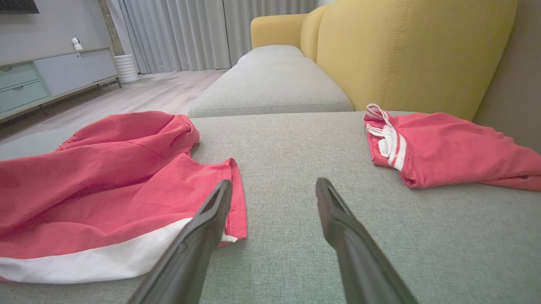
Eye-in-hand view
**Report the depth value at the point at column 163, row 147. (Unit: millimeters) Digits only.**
255

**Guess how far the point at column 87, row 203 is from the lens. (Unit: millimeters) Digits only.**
213

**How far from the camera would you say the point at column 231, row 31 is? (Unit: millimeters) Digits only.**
3375

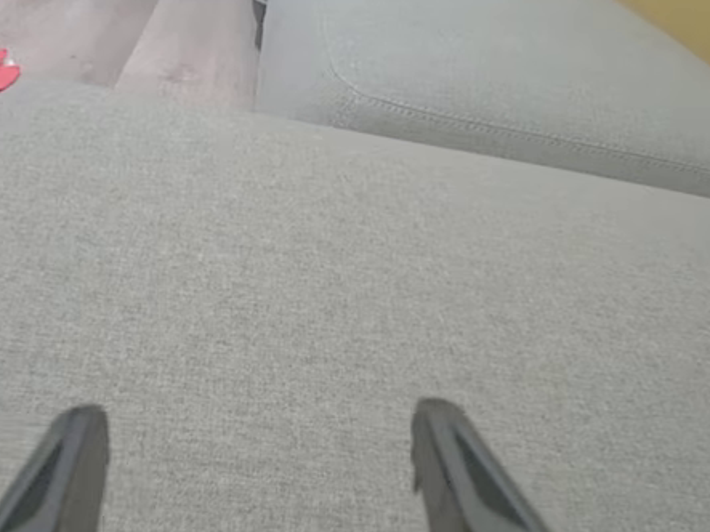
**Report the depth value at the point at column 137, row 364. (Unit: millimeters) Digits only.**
249

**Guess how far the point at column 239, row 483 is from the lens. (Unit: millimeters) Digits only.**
220

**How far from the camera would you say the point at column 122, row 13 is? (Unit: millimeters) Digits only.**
1937

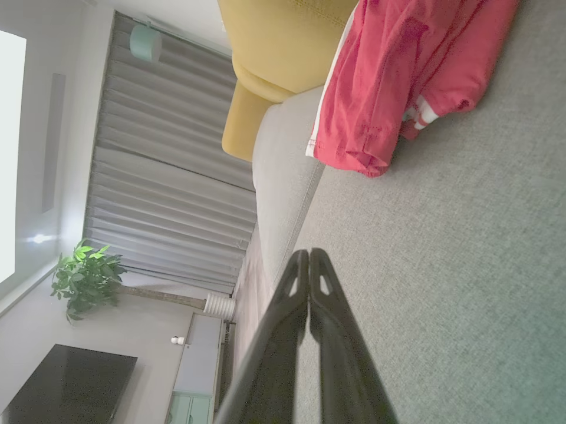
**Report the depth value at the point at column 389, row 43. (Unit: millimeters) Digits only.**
175

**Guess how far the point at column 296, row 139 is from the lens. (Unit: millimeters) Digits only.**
845

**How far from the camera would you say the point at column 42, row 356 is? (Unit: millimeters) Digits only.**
2555

